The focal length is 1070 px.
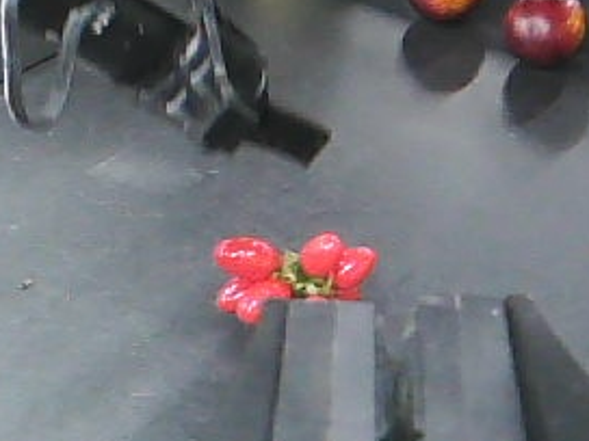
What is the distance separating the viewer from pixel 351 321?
4.48 inches

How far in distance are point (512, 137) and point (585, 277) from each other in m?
0.149

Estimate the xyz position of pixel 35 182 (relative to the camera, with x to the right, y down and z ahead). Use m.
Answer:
(-0.172, -0.027, 0.737)

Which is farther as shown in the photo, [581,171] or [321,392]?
[581,171]

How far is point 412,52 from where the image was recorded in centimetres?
84.3

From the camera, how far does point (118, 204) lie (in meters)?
0.712

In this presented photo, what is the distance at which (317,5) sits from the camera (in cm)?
91.4

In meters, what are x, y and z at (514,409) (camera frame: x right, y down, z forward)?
(0.020, 0.017, 0.099)

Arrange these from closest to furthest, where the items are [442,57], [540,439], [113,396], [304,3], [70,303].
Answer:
[540,439] < [113,396] < [70,303] < [442,57] < [304,3]

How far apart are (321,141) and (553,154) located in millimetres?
191

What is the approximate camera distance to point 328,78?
0.819 meters

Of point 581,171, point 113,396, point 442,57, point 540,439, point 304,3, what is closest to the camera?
point 540,439

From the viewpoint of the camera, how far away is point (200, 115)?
1.834ft

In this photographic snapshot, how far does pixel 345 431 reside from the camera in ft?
0.315

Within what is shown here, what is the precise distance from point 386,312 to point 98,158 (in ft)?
0.830

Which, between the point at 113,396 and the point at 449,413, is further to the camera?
the point at 113,396

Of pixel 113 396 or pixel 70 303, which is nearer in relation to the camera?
pixel 113 396

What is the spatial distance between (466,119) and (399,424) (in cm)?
67.9

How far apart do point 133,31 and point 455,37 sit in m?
0.403

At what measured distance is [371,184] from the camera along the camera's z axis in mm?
711

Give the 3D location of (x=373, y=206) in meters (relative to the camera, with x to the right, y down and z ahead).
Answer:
(0.050, -0.009, 0.692)

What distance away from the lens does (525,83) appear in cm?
79.5
